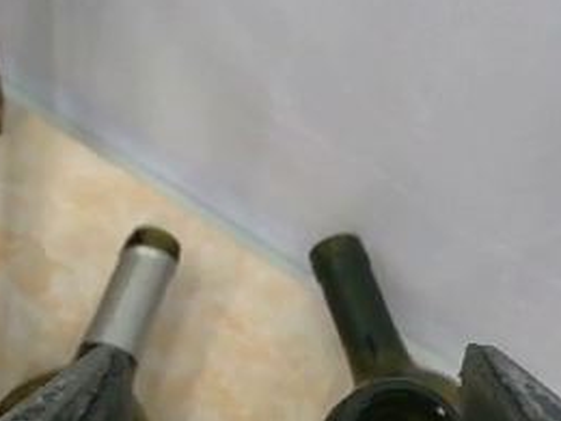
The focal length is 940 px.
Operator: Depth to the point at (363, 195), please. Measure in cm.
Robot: 46.7 centimetres
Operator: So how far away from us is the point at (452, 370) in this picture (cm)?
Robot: 50.7 centimetres
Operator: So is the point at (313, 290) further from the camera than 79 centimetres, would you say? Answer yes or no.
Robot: no
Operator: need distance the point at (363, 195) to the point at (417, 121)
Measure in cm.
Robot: 6.6 centimetres
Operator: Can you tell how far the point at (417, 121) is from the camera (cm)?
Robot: 41.3 centimetres
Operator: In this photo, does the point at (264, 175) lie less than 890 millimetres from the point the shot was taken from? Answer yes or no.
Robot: yes
